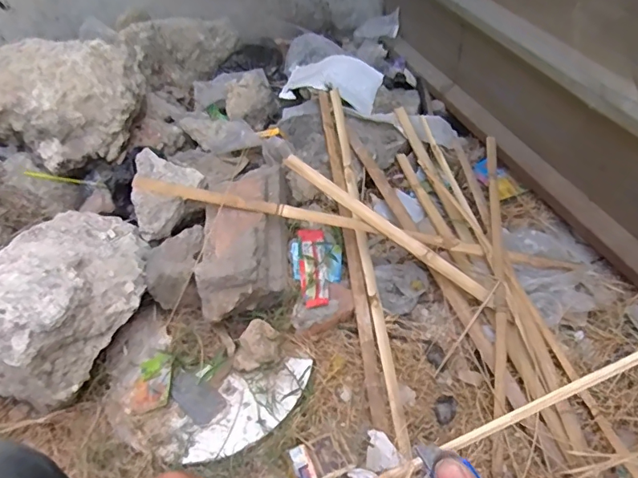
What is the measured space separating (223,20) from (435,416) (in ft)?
4.044

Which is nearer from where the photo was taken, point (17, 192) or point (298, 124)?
point (17, 192)

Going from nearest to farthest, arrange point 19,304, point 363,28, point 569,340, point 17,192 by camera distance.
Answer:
point 19,304 → point 569,340 → point 17,192 → point 363,28

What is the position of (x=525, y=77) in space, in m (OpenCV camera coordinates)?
(0.470, -0.368, 1.061)

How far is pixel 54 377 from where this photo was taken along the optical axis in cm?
78.0

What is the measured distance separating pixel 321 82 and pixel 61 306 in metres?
0.875

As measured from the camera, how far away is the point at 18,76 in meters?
1.092

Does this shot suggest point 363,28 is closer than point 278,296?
No

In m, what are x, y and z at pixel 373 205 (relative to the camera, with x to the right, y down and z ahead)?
(0.125, -0.076, 1.083)

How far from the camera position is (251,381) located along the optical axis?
884 mm

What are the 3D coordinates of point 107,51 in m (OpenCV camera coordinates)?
(-0.471, -0.420, 1.114)

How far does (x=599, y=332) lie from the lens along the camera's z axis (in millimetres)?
861

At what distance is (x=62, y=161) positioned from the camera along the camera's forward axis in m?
1.072

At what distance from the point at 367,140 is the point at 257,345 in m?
0.567

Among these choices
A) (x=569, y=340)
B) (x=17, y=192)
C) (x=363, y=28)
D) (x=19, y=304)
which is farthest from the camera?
(x=363, y=28)

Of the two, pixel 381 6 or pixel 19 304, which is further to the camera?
pixel 381 6

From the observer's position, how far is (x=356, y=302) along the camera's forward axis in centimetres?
92.1

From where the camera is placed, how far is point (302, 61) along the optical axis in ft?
4.756

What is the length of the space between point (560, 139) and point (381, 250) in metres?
0.452

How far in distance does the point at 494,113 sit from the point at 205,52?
2.774ft

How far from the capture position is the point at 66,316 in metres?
0.766

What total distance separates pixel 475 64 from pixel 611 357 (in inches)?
30.17

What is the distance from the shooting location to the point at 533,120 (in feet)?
3.469
